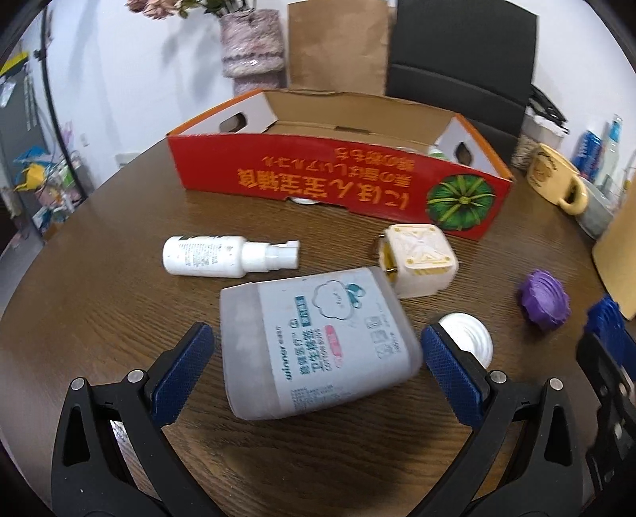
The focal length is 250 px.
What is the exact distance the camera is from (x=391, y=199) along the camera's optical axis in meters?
0.191

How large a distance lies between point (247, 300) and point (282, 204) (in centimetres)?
13.8

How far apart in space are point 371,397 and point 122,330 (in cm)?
17.4

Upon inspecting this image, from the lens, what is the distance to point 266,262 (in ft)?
0.506

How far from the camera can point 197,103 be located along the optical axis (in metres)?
0.557

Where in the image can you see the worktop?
(99, 286)

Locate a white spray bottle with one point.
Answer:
(223,257)

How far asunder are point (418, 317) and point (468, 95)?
37.6 centimetres

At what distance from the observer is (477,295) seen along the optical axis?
15.5 cm

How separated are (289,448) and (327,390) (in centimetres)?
5.1

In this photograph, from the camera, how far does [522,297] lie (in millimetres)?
144

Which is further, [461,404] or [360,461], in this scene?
[360,461]

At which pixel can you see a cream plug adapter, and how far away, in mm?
[417, 259], 138 mm

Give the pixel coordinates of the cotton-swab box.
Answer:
[318, 342]

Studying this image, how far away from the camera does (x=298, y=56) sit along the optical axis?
374 mm

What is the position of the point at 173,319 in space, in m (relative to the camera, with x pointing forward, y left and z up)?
(0.142, 0.097, -0.046)

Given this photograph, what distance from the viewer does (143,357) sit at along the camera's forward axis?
12.1 centimetres

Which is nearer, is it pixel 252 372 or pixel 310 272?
pixel 252 372

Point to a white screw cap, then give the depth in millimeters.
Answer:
[471, 338], 116 millimeters

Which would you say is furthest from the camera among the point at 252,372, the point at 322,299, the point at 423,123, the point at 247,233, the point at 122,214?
the point at 423,123

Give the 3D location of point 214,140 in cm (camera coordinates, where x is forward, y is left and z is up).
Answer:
(18.7, 9.0, 9.9)

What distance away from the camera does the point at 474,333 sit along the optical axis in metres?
0.118
